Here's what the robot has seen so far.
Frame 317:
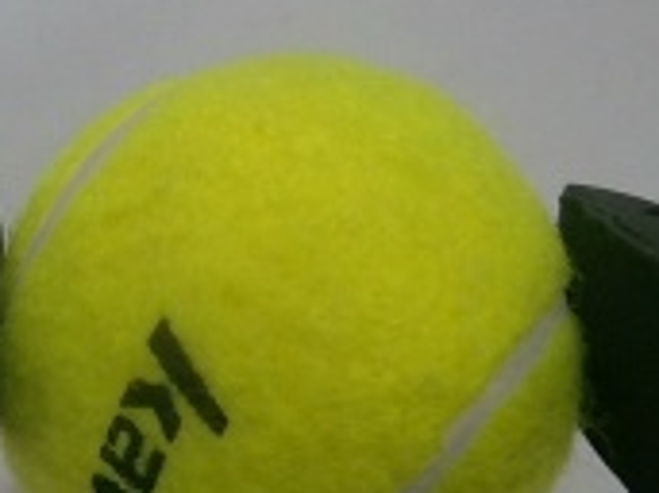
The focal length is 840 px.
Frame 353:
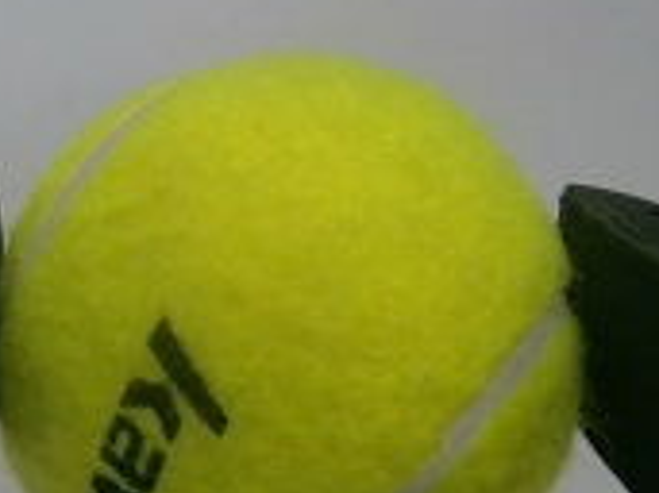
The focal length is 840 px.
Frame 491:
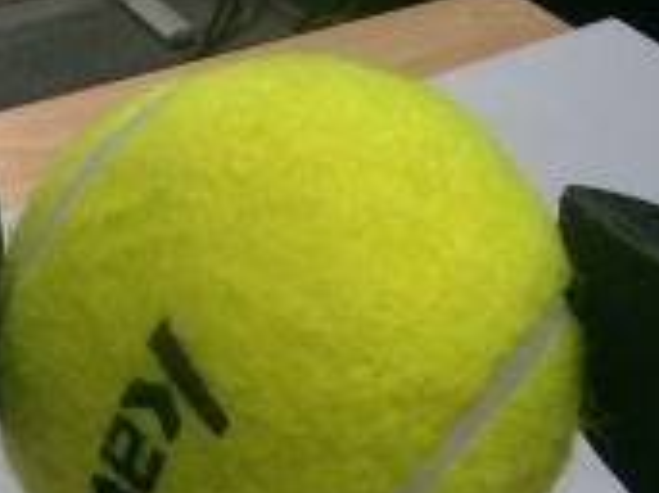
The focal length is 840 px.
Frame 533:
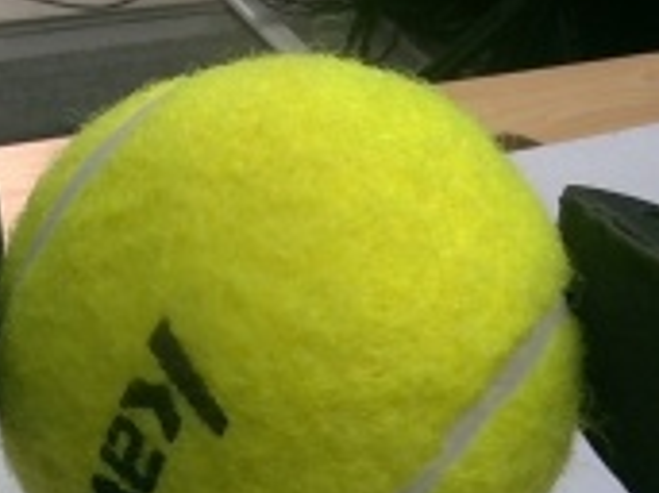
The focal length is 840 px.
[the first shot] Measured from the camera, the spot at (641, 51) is 0.207 meters away.
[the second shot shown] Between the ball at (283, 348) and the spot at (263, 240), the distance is 0.008 meters.
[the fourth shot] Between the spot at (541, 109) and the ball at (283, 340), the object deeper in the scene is the spot at (541, 109).
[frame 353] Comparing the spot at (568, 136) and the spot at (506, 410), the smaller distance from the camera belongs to the spot at (506, 410).
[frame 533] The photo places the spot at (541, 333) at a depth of 0.074 meters.
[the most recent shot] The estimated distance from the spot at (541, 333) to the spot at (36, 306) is 0.043 meters.
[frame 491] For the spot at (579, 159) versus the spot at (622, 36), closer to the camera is the spot at (579, 159).
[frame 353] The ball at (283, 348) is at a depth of 0.061 meters.
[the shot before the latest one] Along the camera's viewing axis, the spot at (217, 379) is 0.061 meters out.
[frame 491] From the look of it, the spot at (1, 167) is 0.427 meters from the camera.
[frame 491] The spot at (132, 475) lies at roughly 0.064 meters from the camera.
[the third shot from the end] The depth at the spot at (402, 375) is 0.063 meters.
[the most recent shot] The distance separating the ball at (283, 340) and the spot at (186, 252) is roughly 0.010 meters.
